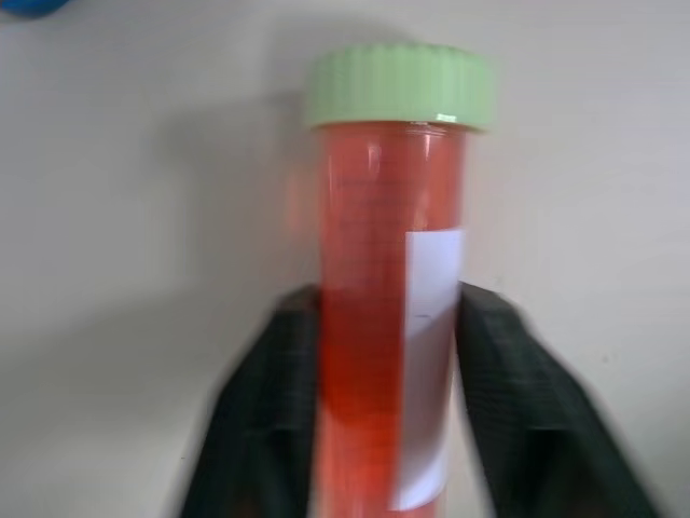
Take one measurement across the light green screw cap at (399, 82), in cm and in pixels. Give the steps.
Actual size ≈ 1.3 cm
Edge pixels: (399, 119), (400, 44)
Size in pixels = √((400 − 399)² + (119 − 44)²) = 75 px
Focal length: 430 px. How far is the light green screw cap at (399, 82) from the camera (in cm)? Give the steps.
Depth = focal length × actual size / size in pixels = 430 × 1.3 / 75 = 7.5 cm
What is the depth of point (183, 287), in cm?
10.9
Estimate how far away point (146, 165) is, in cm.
10.7
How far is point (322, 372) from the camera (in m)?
0.09
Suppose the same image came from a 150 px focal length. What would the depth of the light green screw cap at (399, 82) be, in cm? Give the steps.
Depth = focal length × actual size / size in pixels = 150 × 1.3 / 75 = 2.6 cm
